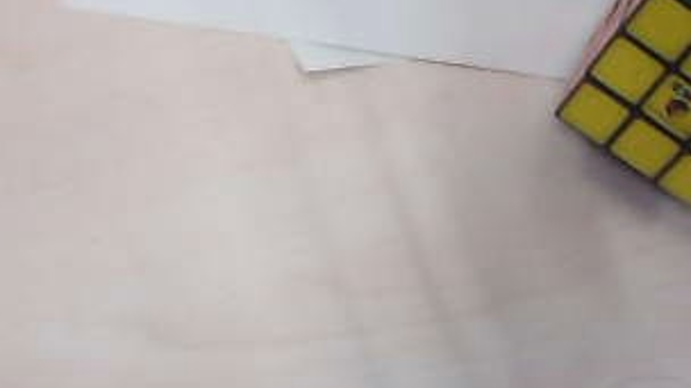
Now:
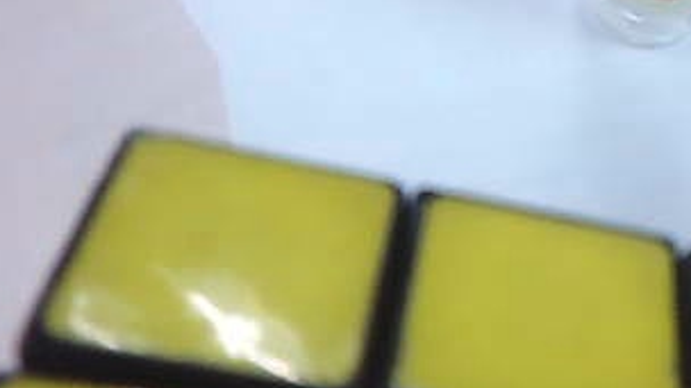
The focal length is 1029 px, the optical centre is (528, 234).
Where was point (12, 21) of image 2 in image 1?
out of view
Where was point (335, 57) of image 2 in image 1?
out of view
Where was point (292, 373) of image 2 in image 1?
moved
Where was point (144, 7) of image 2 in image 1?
out of view
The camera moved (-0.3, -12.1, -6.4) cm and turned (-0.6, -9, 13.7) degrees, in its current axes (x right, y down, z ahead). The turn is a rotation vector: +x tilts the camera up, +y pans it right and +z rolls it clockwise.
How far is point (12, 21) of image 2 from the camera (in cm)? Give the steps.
Match in image 1: out of view, so can't triangulate
Depth ≈ 43.7 cm
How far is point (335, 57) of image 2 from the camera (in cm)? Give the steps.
Match in image 1: out of view, so can't triangulate
Depth ≈ 45.1 cm
